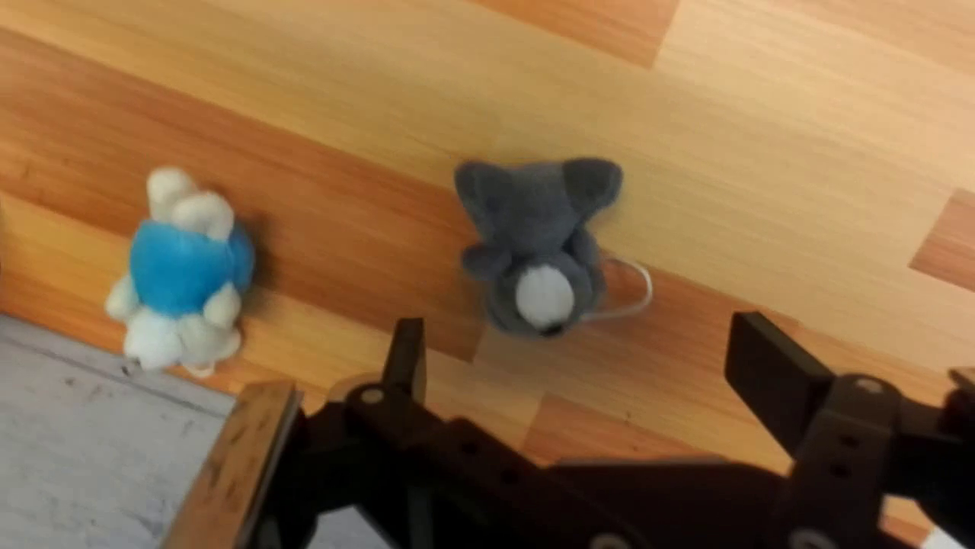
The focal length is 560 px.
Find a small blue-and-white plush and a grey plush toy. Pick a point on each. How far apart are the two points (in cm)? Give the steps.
Small blue-and-white plush: at (182, 267), depth ≈ 18.7 cm
Grey plush toy: at (534, 214), depth ≈ 17.9 cm
Offset in the image plane ≈ 11.8 cm
Depth offset = 18.7 − 17.9 = 0.8 cm
Straight-line distance = √(offset in the image plane² + depth offset²) = √(11.8² + 0.8²) = 11.8 cm
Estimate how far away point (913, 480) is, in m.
0.115
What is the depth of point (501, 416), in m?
0.234
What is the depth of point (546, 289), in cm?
17.5
